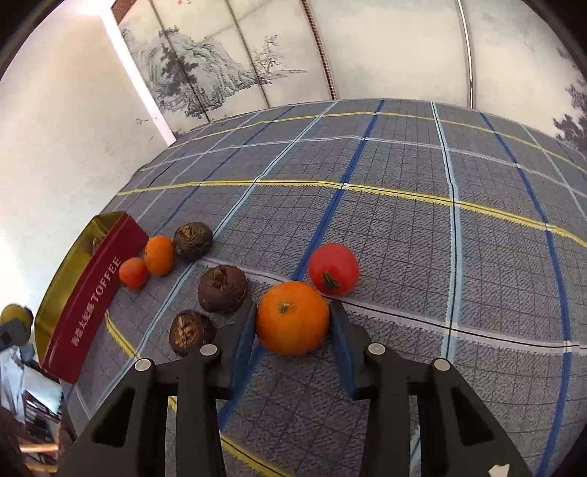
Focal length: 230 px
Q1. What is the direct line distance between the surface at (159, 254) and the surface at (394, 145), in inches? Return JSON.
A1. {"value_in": 11.0}

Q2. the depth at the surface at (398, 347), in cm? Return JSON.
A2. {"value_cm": 10.3}

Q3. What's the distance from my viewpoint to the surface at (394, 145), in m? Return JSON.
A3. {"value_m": 0.229}

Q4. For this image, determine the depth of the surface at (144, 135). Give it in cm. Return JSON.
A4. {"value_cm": 135.2}

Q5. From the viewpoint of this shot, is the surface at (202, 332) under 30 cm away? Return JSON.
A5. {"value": true}

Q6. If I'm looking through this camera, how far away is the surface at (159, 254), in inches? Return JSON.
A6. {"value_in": 7.0}

